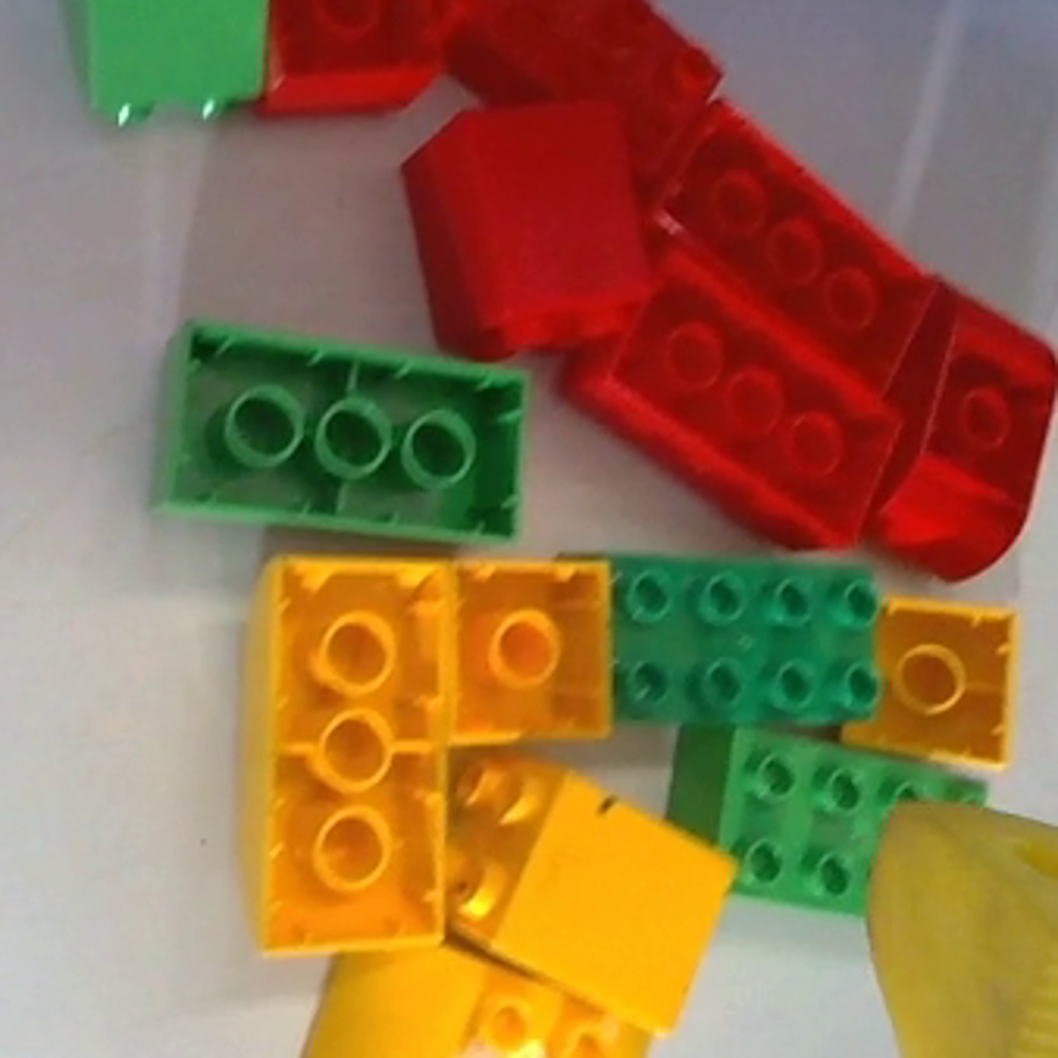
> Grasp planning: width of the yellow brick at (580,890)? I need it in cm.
3.1 cm
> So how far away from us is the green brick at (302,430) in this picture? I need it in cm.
21.1 cm
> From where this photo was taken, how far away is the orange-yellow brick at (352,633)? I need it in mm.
213 mm
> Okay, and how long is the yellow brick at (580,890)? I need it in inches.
1.9 in
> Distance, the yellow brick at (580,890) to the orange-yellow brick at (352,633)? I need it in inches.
2.3 in
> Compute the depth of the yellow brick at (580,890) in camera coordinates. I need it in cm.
20.7 cm
